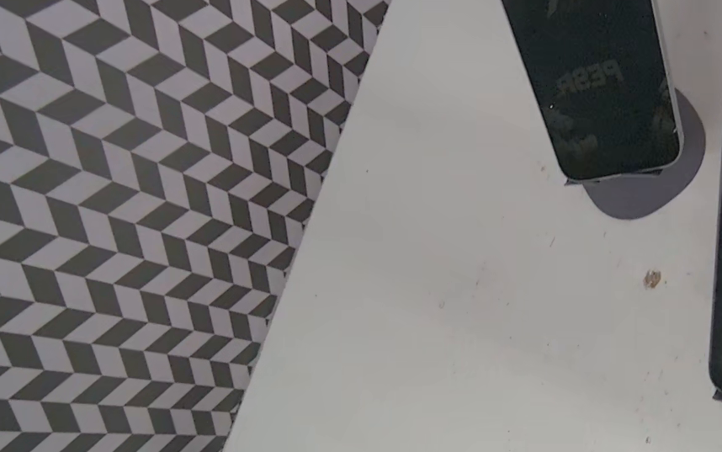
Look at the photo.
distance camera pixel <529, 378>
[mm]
353 millimetres.
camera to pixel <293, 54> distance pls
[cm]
57.3 centimetres.
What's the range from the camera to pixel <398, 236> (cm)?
47.6 centimetres.
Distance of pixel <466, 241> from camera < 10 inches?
No.
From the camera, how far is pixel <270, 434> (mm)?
527 millimetres.
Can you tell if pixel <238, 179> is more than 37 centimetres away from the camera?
Yes.
